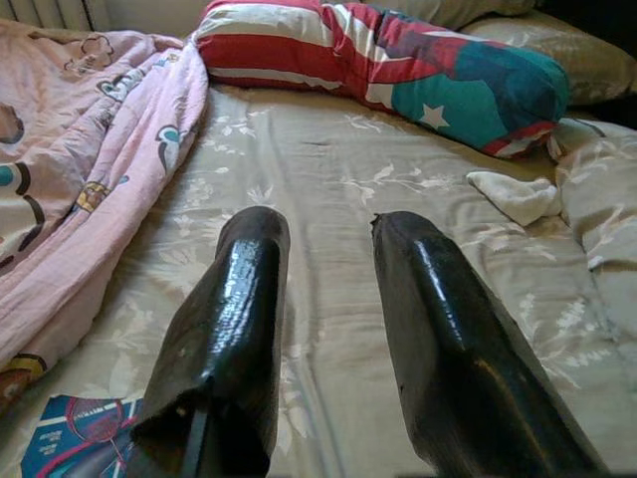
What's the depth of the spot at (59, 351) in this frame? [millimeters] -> 410 millimeters
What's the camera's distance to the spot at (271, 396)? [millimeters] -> 63 millimeters
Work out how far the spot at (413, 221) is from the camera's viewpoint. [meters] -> 0.086 meters
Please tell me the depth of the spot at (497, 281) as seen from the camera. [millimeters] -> 591 millimeters
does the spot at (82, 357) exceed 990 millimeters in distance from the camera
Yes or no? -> no
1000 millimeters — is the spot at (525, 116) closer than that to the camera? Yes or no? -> yes
